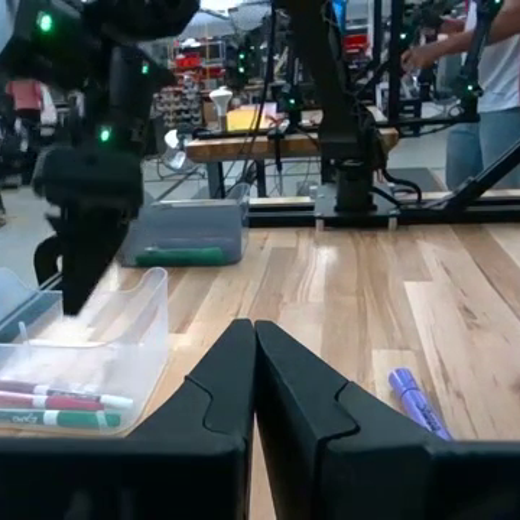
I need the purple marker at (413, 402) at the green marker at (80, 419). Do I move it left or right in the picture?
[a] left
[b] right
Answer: a
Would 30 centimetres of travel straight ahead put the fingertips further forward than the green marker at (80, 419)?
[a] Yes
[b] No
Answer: a
